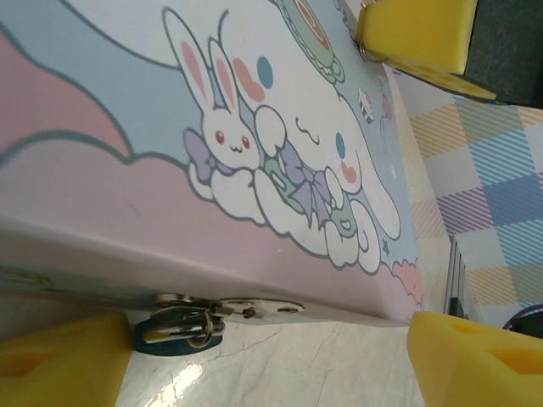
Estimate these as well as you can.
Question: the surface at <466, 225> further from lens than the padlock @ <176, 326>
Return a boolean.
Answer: true

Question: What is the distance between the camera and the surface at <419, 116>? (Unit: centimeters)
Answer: Close to 66.2 cm.

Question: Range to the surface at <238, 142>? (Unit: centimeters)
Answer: Its depth is about 6.1 cm.

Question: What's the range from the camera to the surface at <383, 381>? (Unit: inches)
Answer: The depth is 10.0 in.

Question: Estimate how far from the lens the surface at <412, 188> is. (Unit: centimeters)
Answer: The depth is 49.9 cm.

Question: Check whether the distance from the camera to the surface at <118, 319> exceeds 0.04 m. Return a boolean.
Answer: true

